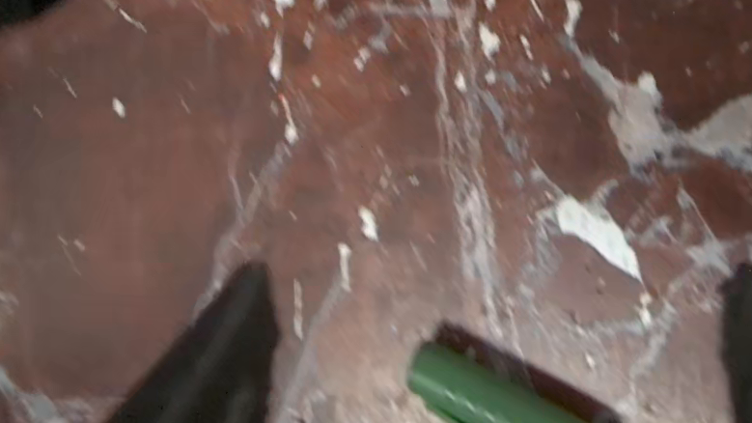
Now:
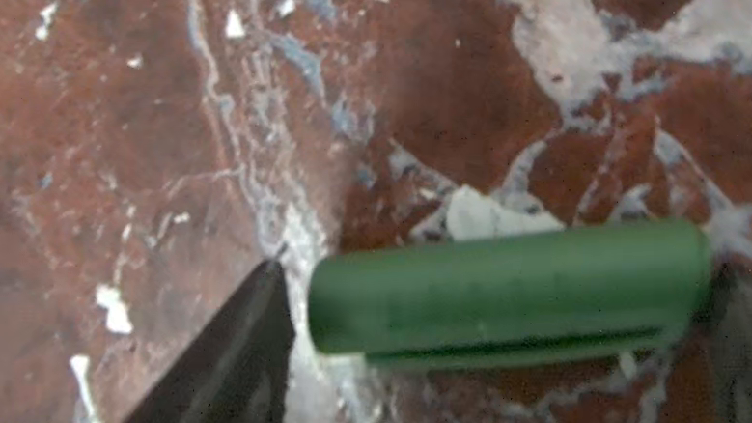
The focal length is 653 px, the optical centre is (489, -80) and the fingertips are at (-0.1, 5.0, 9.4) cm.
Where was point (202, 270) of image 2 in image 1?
[420, 212]
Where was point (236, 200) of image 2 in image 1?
[445, 177]
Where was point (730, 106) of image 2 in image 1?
[721, 183]
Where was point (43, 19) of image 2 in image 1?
[360, 57]
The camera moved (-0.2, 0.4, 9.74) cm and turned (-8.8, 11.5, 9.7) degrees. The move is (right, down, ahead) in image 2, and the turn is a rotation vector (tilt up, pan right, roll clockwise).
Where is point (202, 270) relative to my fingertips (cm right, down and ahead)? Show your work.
Same point in image 1: (420, 212)
Lens distortion: small
Corrected for the turn = (420, 212) rotated by (8.8, -11.5, -9.7) degrees = (333, 124)
Shift in y = 124 - 270 = -146 px
Pixels from centre = 124 - (-80) = 204 px
Depth = (focal length * move down - pixels from centre * move ahead) / shift = (653 * 0.4 - 204 * 9.74) / (-146) = (261.2 - 1986.96) / (-146) = -1725.76 / (-146) = 11.8 cm
Right of the camera ~ -5.2 cm
Down from the camera ~ 5.9 cm
Offset = (right, down, depth) - fingertips = (-5.2, 5.9, 11.8) - (-0.1, 5.0, 9.4) = (-5.1, 0.9, 2.4) cm
If I closed now, would that point be between the fingertips? no
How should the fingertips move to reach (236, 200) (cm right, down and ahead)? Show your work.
Same point in image 1: (445, 177)
Lens distortion: small
Corrected for the turn = (445, 177) rotated by (8.8, -11.5, -9.7) degrees = (351, 87)
Shift in x = 351 - 236 = 115 px
Pixels from centre = 351 - 489 = -138 px
Depth = (focal length * move right - pixels from centre * move ahead) / shift = (653 * (-0.2) - (-138) * 9.74) / 115 = (-130.6 - (-1344.12)) / 115 = 1213.52 / 115 = 10.6 cm
Right of the camera ~ -4.1 cm
Down from the camera ~ 4.2 cm
Offset = (right, down, depth) - fingertips = (-4.1, 4.2, 10.6) - (-0.1, 5.0, 9.4) = (-4.0, -0.8, 1.2) cm
If I closed now, would that point be between the fingertips? maybe
